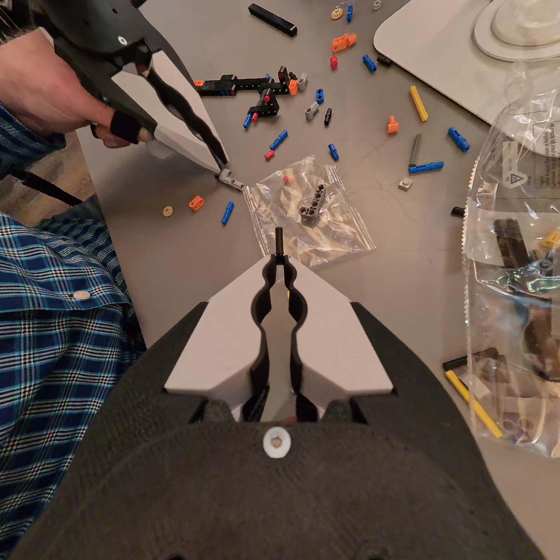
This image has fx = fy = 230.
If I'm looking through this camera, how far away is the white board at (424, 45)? Around 8.7 in.
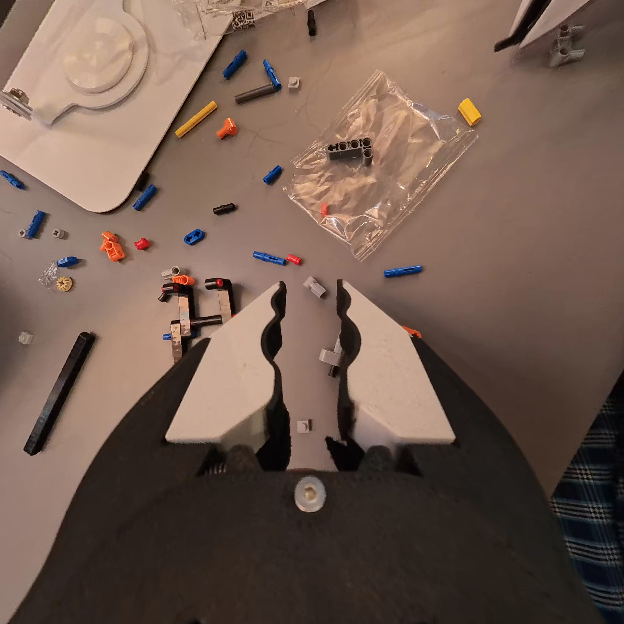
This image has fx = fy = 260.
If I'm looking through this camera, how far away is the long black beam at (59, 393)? Around 7.9 in.
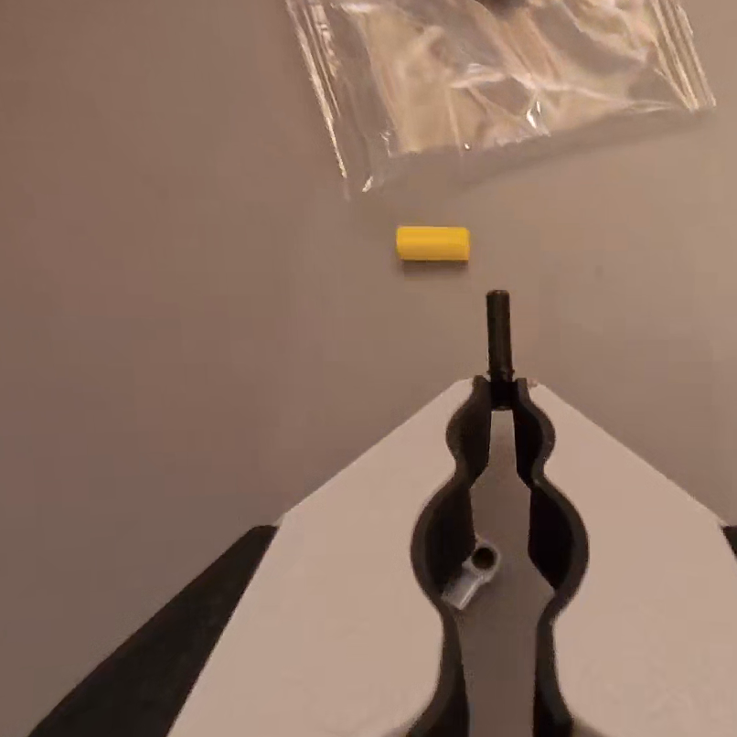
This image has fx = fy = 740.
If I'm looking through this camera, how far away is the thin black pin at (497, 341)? Around 5.8 in.
